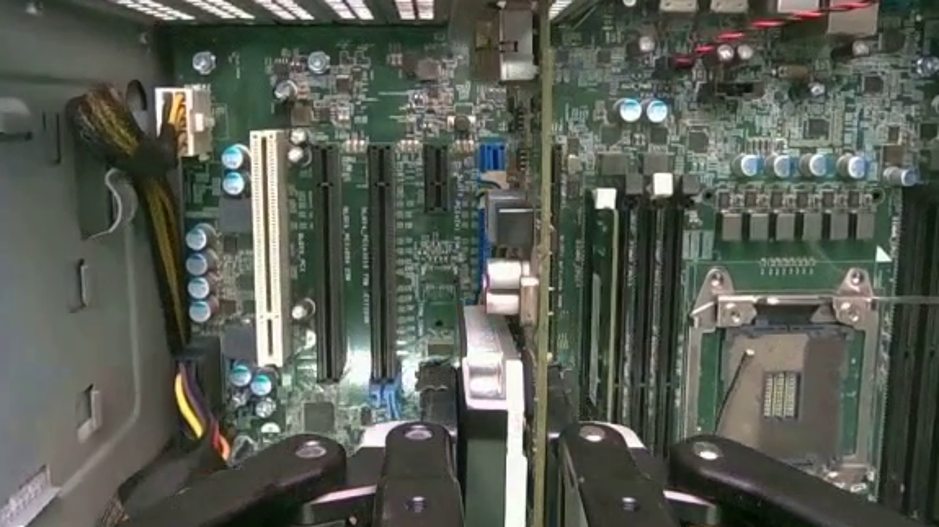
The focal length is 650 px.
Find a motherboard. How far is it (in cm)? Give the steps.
Position in the image: (732, 183)
Endpoints: (185, 220), (902, 239)
Apparent span = sqrt((902 - 185)**2 + (239 - 220)**2) = 717 px
Actual span ~ 27.6 cm
Depth = focal length * actual span / apparent span = 650 * 27.6 / 717 = 25.0 cm
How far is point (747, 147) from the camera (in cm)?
24.3
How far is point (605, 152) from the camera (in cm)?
24.1
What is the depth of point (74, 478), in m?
0.18
